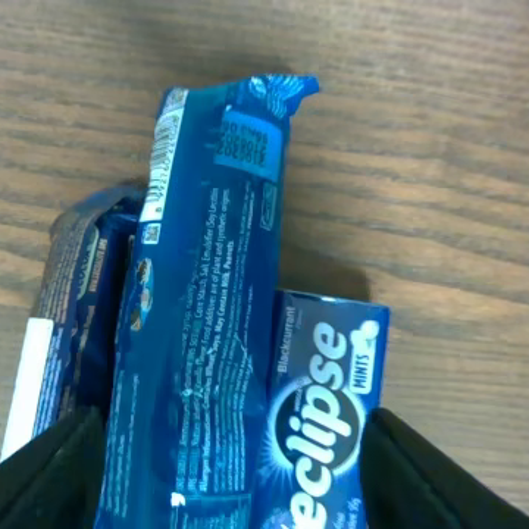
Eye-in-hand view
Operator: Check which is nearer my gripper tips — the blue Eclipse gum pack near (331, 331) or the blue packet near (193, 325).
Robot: blue packet
